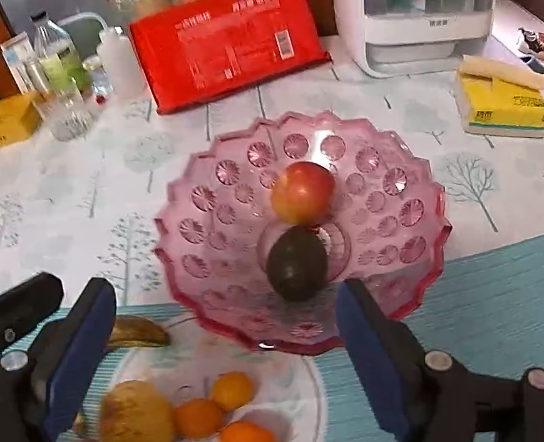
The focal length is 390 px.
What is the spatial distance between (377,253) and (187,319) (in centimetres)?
19.9

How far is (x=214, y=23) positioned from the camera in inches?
19.66

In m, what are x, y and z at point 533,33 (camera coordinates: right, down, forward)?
(1.773, -1.144, 1.858)

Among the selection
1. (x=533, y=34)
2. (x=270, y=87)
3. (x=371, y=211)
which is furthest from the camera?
(x=533, y=34)

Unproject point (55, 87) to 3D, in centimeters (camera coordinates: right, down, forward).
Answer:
(-40.1, -24.5, 59.8)

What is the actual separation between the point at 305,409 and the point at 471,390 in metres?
0.264

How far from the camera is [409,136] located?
0.484m

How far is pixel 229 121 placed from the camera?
0.546 meters

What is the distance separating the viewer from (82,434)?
295 millimetres

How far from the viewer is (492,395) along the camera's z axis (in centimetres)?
7.3

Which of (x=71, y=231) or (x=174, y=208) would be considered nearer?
(x=174, y=208)

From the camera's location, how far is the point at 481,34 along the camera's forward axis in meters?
0.496

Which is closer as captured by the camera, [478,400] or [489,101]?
[478,400]

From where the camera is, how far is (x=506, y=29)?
206.8 cm

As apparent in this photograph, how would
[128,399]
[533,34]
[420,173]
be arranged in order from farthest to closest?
1. [533,34]
2. [420,173]
3. [128,399]

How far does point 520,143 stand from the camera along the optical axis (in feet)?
1.479

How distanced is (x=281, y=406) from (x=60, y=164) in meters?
0.484

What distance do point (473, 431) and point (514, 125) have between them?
514 millimetres

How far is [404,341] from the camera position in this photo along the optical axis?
0.089 meters

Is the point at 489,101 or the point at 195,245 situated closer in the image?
the point at 195,245

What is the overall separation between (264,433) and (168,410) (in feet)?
0.263

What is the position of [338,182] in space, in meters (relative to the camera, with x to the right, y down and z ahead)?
(0.076, -0.042, 0.426)

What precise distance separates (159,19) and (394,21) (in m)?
0.337
